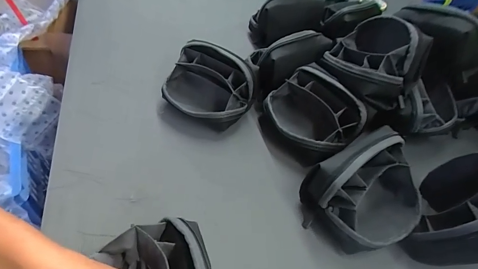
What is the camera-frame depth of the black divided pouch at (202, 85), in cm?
55.3
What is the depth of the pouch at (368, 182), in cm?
41.2
